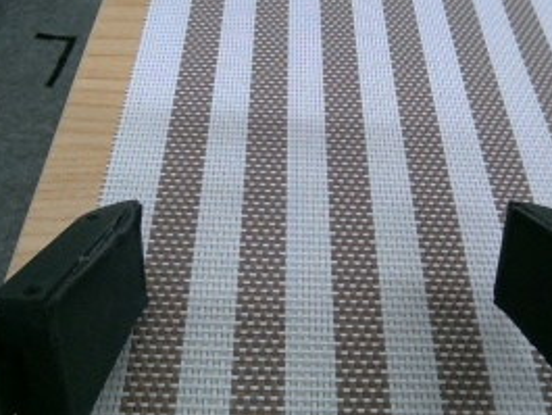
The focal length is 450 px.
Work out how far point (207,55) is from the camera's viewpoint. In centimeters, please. 14.3 cm or so.
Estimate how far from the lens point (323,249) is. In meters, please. Close to 0.112 m.
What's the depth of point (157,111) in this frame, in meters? I'd say 0.131 m.
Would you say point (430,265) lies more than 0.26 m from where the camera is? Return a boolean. false
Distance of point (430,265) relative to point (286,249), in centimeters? They're about 3.6 cm apart.
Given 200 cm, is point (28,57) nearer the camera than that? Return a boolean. true
